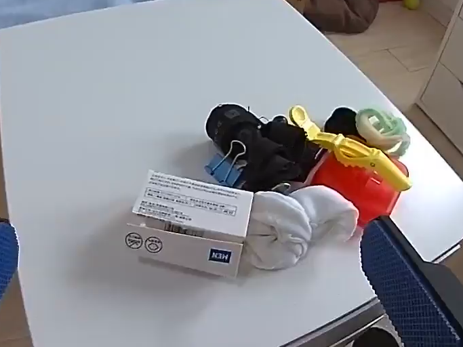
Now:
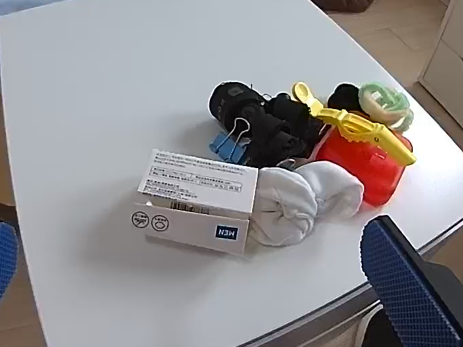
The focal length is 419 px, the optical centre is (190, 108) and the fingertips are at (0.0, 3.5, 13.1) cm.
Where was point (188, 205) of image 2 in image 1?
[182, 228]
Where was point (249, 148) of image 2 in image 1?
[245, 170]
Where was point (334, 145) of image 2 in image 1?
[330, 169]
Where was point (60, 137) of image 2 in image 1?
[56, 154]
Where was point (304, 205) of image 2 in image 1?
[298, 230]
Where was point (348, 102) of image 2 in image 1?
[345, 126]
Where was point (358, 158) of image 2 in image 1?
[354, 183]
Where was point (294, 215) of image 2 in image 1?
[288, 239]
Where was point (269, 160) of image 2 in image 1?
[264, 184]
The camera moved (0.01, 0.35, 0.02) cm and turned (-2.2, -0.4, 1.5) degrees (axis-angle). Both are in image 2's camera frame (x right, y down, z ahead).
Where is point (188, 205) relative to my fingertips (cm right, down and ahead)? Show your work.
In image 1: (182, 228)
Lens distortion: small
Without the rotation = (182, 228) rotated by (2.2, 0.4, -1.5) degrees = (188, 211)
Parallax in y = 211 - 205 = 6 px, too small to triangulate
Depth ≈ 22.6 cm
Right of the camera ≈ -0.1 cm
Down from the camera ≈ 5.4 cm
Offset = (right, down, depth) - fingertips = (-0.1, 5.4, 22.6) - (0.0, 3.5, 13.1) = (-0.1, 1.9, 9.5) cm
Between the fingers? no
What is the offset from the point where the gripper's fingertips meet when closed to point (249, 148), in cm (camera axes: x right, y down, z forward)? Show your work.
In image 1: (245, 170)
Lens distortion: small
Without the rotation = (245, 170) rotated by (2.2, 0.4, -1.5) degrees = (249, 152)
Parallax in y = 152 - 148 = 4 px, too small to triangulate
Depth ≈ 26.4 cm
Right of the camera = (x - centre x) * depth / focal length = (249 - 190) * 26.4 / 419 = 3.7 cm
Down from the camera = (y - centre y) * depth / focal length = (148 - 108) * 26.4 / 419 = 2.5 cm
Offset = (right, down, depth) - fingertips = (3.7, 2.5, 26.4) - (0.0, 3.5, 13.1) = (3.7, -1.0, 13.3) cm
Between the fingers? no
